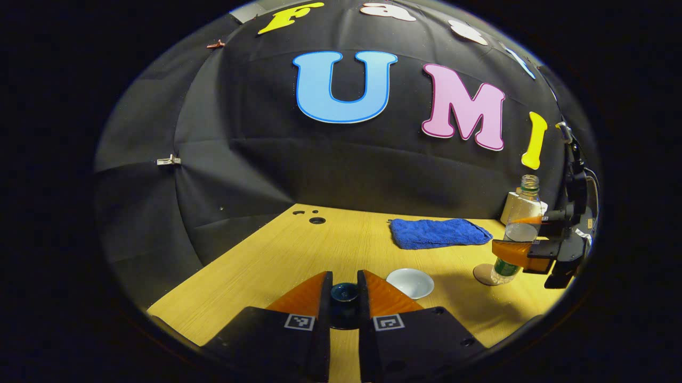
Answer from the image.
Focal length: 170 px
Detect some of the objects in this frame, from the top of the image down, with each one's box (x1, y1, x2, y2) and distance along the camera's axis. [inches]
1. blue letter U: [293, 51, 397, 123]; 18.4 in
2. blue cloth: [389, 219, 493, 249]; 17.8 in
3. white bowl: [386, 268, 434, 299]; 9.3 in

